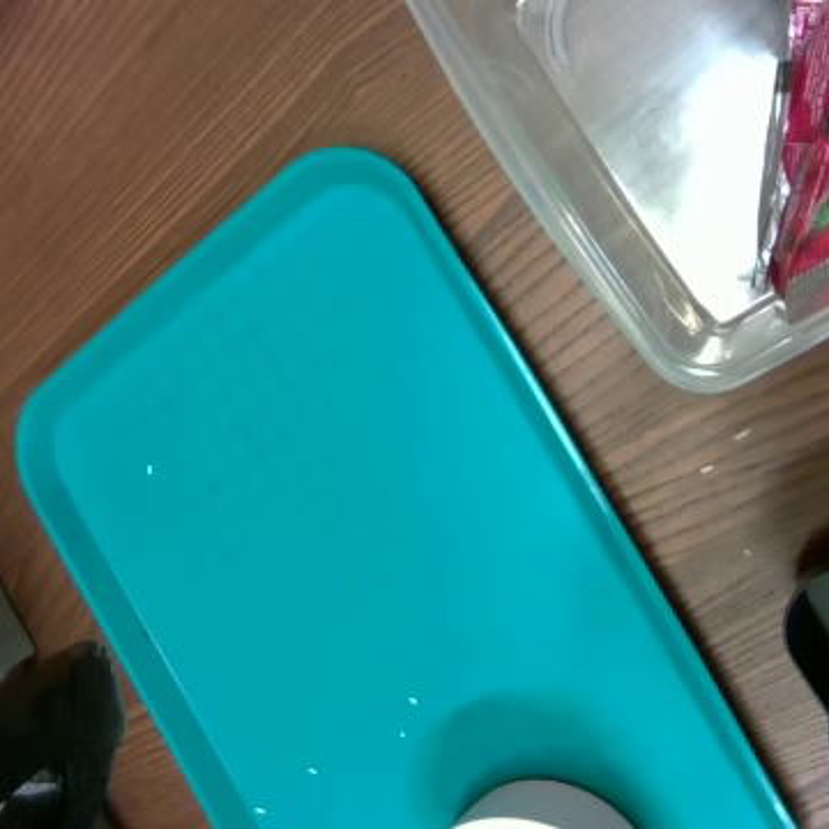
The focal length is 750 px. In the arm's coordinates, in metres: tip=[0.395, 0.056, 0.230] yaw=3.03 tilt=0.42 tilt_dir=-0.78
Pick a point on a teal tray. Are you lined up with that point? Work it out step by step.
Teal tray: at (353, 560)
Where the gripper would land: (663, 400)
Error right in the image ~ -0.152 m
Error up in the image ~ -0.092 m
Image right, in the arm's axes = (cos(yaw), sin(yaw)) = (cos(3.03), sin(3.03)) = (-0.994, 0.111)
Image up, in the arm's axes = (-sin(yaw), cos(yaw)) = (-0.111, -0.994)
Move = error right * image right + error up * image up = -0.152 * (-0.994, 0.111) + (-0.092) * (-0.111, -0.994) = (0.161, 0.075) m
New position = tip + move = (0.395, 0.056) + (0.161, 0.075) = (0.556, 0.131) m
Length of the move = sqrt(0.161**2 + 0.075**2) = 0.178 m
Lined up (within 0.02 m)? 0.178 >= 0.02, so no
